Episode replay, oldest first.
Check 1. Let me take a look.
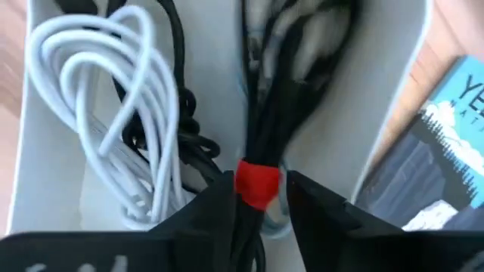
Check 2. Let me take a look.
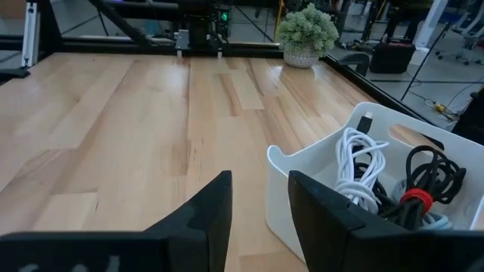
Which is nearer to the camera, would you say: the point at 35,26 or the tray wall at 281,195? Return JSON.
{"result": "tray wall at 281,195"}
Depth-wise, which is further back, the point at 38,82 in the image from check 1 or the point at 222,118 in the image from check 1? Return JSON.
{"result": "point at 222,118 in the image from check 1"}
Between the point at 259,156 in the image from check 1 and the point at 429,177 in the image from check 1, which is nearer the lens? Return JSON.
{"result": "point at 259,156 in the image from check 1"}
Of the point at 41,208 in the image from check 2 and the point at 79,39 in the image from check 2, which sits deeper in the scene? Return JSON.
{"result": "point at 79,39 in the image from check 2"}
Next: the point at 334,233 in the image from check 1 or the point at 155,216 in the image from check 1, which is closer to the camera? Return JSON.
{"result": "point at 334,233 in the image from check 1"}
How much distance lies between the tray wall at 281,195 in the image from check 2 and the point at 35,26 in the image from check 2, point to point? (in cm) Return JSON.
{"result_cm": 63}
